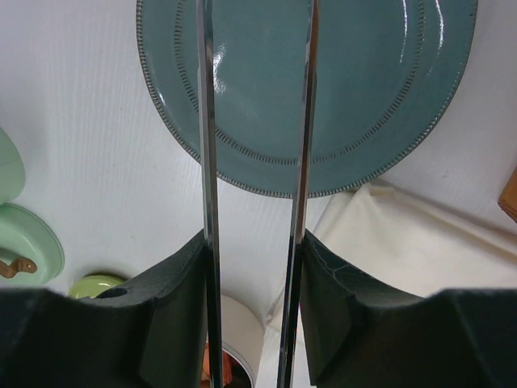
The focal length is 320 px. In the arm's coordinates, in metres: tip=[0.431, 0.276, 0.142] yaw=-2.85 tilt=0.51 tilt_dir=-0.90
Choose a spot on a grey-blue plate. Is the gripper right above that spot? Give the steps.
Grey-blue plate: at (363, 98)
Spot straight below the gripper: (284, 159)
Error right in the picture: about 0.055 m
Error up in the picture: about 0.049 m
Picture right, in the arm's axes = (cos(yaw), sin(yaw)) = (cos(-2.85), sin(-2.85)) = (-0.958, -0.287)
Picture up, in the arm's axes = (-sin(yaw), cos(yaw)) = (0.287, -0.958)
Move = error right * picture right + error up * picture up = 0.055 * (-0.958, -0.287) + 0.049 * (0.287, -0.958) = (-0.039, -0.063) m
Target = tip + move = (0.431, 0.276) + (-0.039, -0.063) = (0.392, 0.213) m
Distance to move = sqrt((-0.039)^2 + (-0.063)^2) = 0.074 m
Lined up (within 0.02 m)? 0.074 >= 0.02, so no
